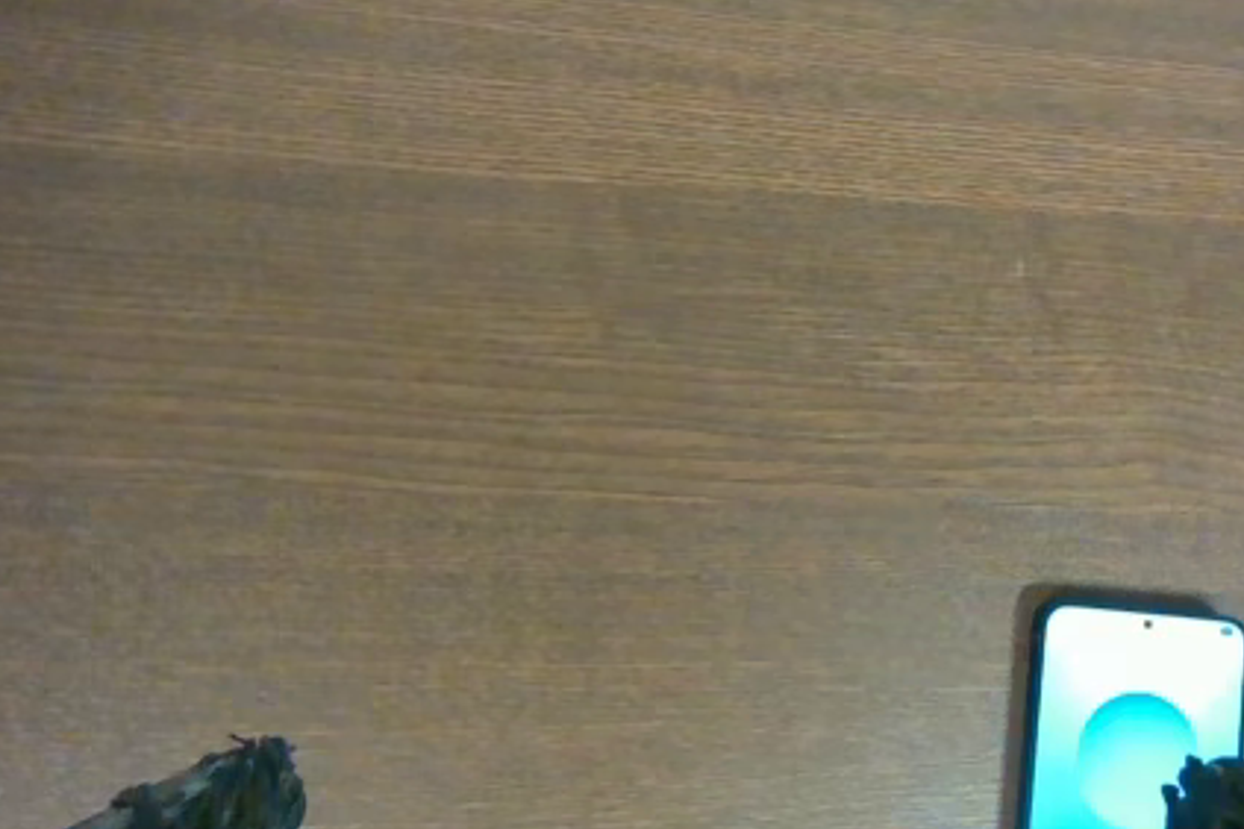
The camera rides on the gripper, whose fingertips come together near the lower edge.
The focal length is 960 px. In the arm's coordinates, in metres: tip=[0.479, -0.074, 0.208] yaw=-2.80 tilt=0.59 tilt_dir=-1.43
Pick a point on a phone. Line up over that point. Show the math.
Phone: at (1139, 671)
Spot straight below the gripper: (658, 646)
Error right in the picture ~ 0.162 m
Error up in the picture ~ -0.008 m
Picture right, in the arm's axes = (cos(yaw), sin(yaw)) = (cos(-2.80), sin(-2.80)) = (-0.942, -0.335)
Picture up, in the arm's axes = (-sin(yaw), cos(yaw)) = (0.335, -0.942)
Move = error right * picture right + error up * picture up = 0.162 * (-0.942, -0.335) + (-0.008) * (0.335, -0.942) = (-0.155, -0.047) m
New position = tip + move = (0.479, -0.074) + (-0.155, -0.047) = (0.324, -0.121) m
Distance to move = sqrt((-0.155)**2 + (-0.047)**2) = 0.162 m
Lined up to begin with (within 0.02 m)? 0.162 >= 0.02, so no
